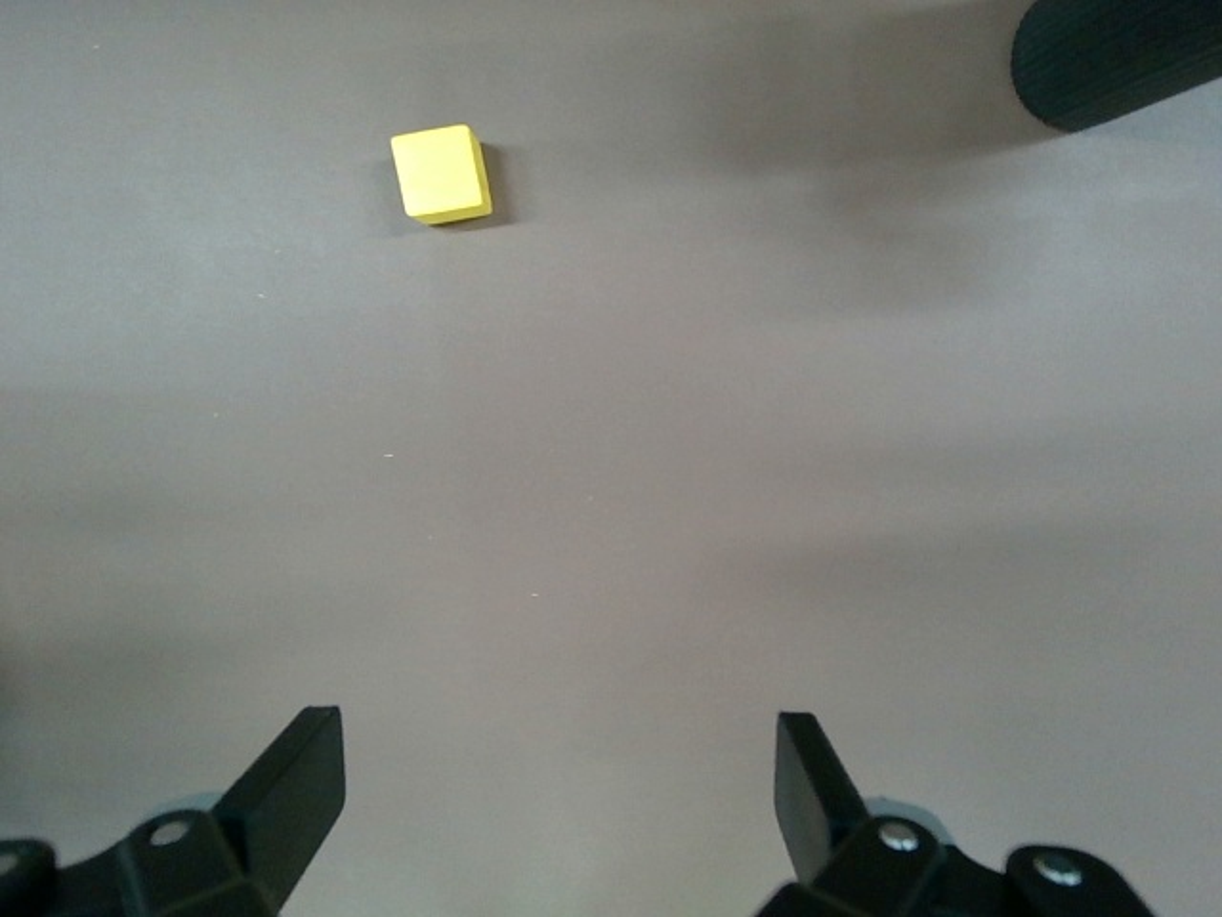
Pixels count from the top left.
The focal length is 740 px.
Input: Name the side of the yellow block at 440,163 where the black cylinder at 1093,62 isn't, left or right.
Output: Left
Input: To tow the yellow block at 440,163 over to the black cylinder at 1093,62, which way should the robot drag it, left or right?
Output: Right
